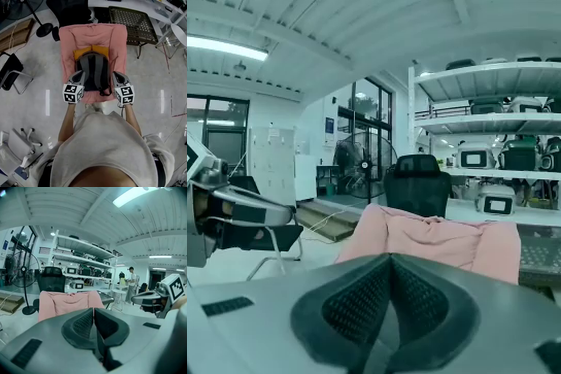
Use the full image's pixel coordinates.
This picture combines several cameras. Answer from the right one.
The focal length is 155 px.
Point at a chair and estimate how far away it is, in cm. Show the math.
Location: (416, 191)
Endpoints: (384, 183), (450, 186)
Size in the image = √((450 − 384)² + (186 − 183)²) = 66 px
Real size ≈ 52.1 cm
Depth = focal length × real size ÷ size in the image = 155 × 52.1 ÷ 66 = 122.4 cm
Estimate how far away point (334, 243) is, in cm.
207.2
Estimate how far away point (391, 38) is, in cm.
183.1
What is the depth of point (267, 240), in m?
1.096
